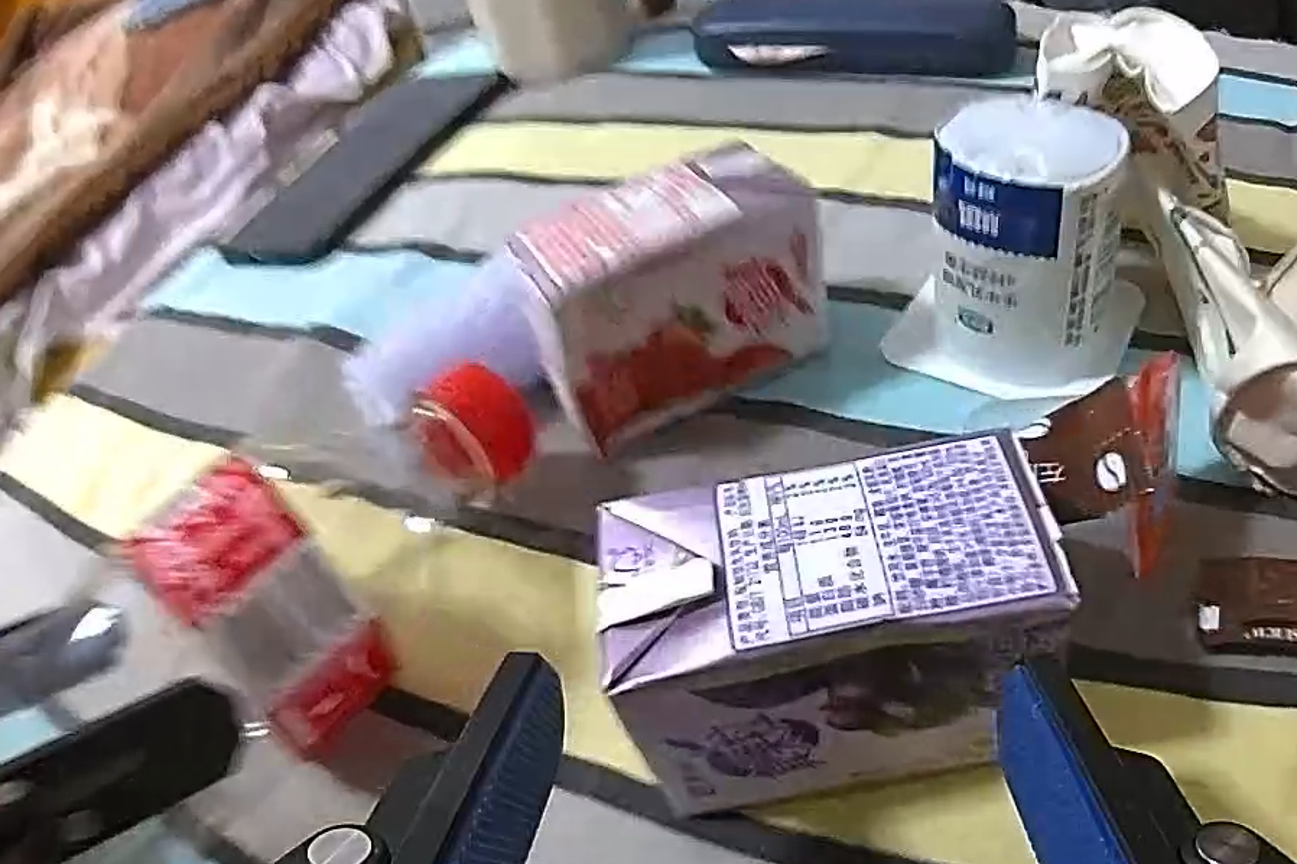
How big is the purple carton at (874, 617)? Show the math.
Actual span ≈ 6.8 cm
Edge pixels: (601, 668), (1074, 580)
Span in the image = sqrt((1074 - 601)^2 + (668 - 580)^2) = 481 px
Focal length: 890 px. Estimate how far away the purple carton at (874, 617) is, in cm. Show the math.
Depth = focal length * actual span / span in the image = 890 * 6.8 / 481 = 12.6 cm
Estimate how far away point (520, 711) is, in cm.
10.2
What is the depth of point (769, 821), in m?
0.151
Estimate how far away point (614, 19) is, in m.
0.405
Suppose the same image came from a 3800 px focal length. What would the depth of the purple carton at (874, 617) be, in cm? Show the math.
Depth = focal length * actual span / span in the image = 3800 * 6.8 / 481 = 53.7 cm
